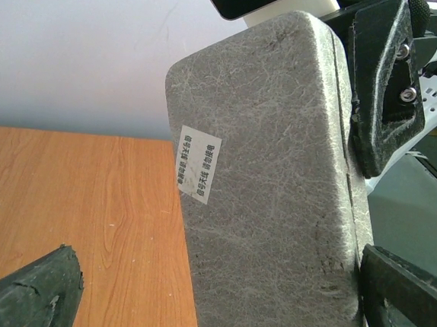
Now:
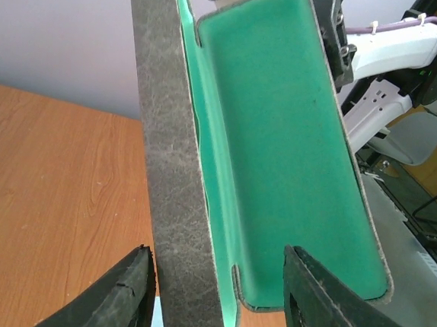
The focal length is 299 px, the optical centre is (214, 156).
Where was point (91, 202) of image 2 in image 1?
[106, 250]
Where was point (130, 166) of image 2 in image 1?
[143, 197]
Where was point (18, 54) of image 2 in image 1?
[11, 91]
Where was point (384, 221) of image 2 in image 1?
[434, 209]
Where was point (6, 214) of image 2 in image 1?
hidden
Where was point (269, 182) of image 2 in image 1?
moved
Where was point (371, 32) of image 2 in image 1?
moved
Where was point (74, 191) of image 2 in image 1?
[86, 240]
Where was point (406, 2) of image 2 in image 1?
out of view
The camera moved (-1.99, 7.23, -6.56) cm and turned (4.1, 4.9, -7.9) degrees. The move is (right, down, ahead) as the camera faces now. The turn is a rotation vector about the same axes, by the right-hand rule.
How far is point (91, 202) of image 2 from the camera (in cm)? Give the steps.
In image 1: (106, 250)
Lens distortion: small
Without the rotation = (106, 250) rotated by (-4.1, -4.9, 7.9) degrees = (59, 259)
Shift in y = 259 - 202 = 57 px
Pixels from centre = 259 - 156 = 103 px
Depth = (focal length * move down - pixels from centre * move ahead) / shift = (299 * 7.23 - 103 * (-6.56)) / 57 = (2161.77 - (-675.68)) / 57 = 2837.45 / 57 = 49.8 cm
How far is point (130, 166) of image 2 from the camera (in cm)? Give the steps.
In image 1: (143, 197)
Lens distortion: small
Without the rotation = (143, 197) rotated by (-4.1, -4.9, 7.9) degrees = (108, 208)
Shift in y = 208 - 166 = 42 px
Pixels from centre = 208 - 156 = 52 px
Depth = (focal length * move down - pixels from centre * move ahead) / shift = (299 * 7.23 - 52 * (-6.56)) / 42 = (2161.77 - (-341.12)) / 42 = 2502.89 / 42 = 59.6 cm
